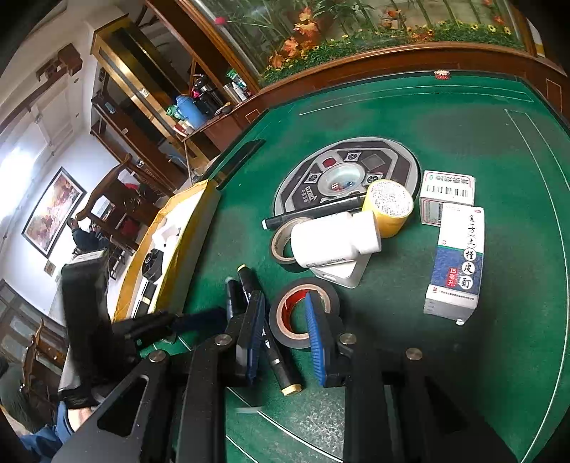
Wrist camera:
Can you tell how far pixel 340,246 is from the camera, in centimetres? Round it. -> 14cm, roughly.
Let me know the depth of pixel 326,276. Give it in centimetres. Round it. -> I'd say 18cm.
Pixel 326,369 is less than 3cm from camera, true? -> no
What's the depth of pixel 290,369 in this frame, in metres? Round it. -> I'd say 0.15m.
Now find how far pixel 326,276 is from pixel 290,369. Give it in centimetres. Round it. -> 8cm or so.
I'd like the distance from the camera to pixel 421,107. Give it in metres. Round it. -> Roughly 0.26m from the viewpoint.
